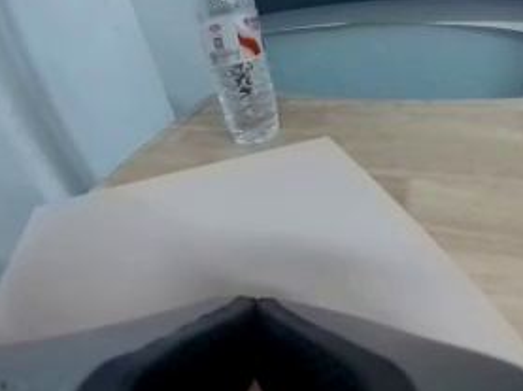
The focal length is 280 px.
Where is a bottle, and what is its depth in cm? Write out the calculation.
Pixel: (238, 72)
Edges: (204, 52), (261, 40)
Apparent span = √((261 − 204)² + (52 − 40)²) = 58 px
True span ≈ 6.3 cm
Distance from the camera = focal length × true span ÷ apparent span = 280 × 6.3 ÷ 58 = 30.4 cm
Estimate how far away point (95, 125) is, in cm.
95.2
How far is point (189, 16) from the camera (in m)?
0.704
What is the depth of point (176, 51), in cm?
68.2
